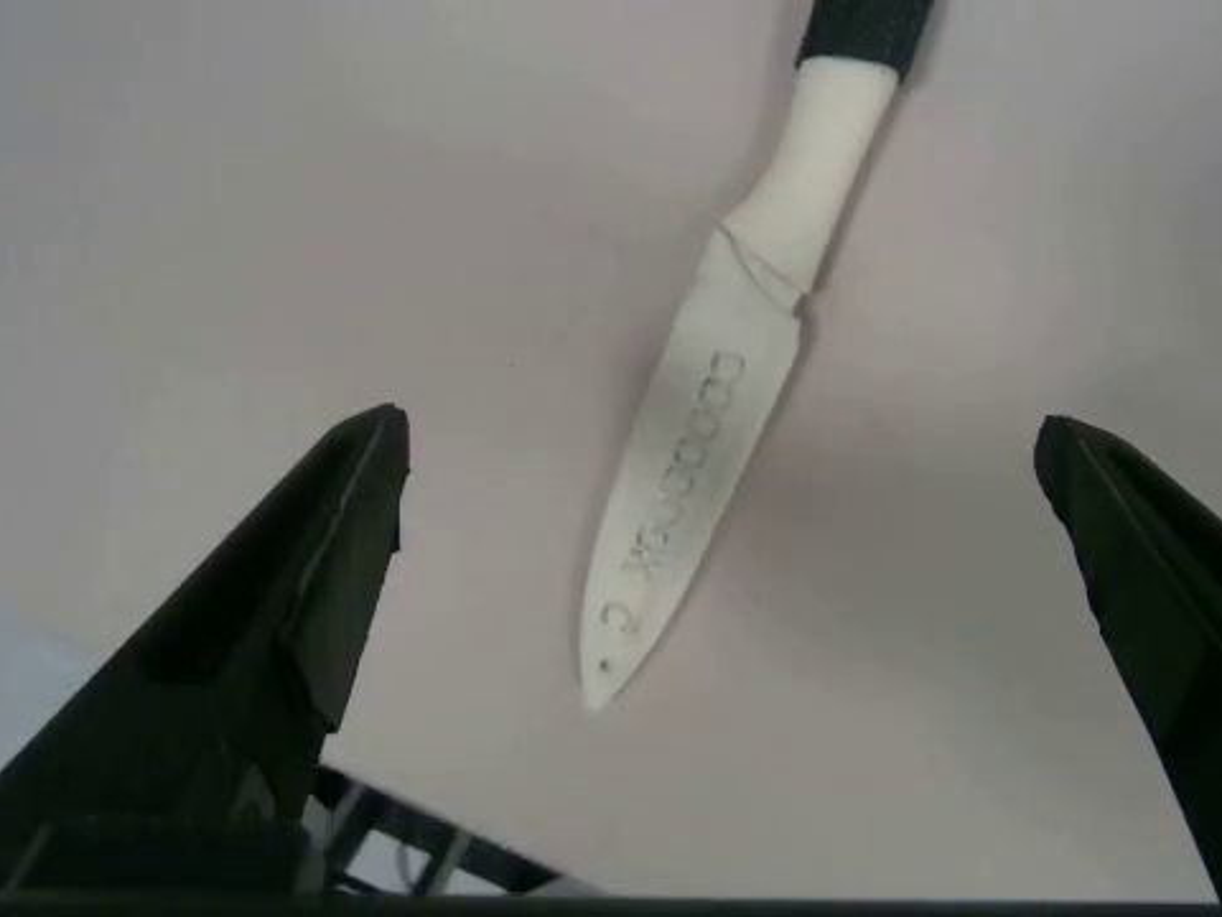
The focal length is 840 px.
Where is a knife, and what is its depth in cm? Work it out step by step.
Position in the image: (734, 334)
Endpoints: (675, 320), (790, 368)
Apparent span = √((790 - 675)² + (368 - 320)²) = 125 px
True span ≈ 2.9 cm
Distance from the camera = focal length × true span / apparent span = 840 × 2.9 / 125 = 19.5 cm
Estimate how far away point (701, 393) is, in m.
0.192
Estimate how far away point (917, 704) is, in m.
0.204
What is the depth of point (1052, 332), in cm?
19.3
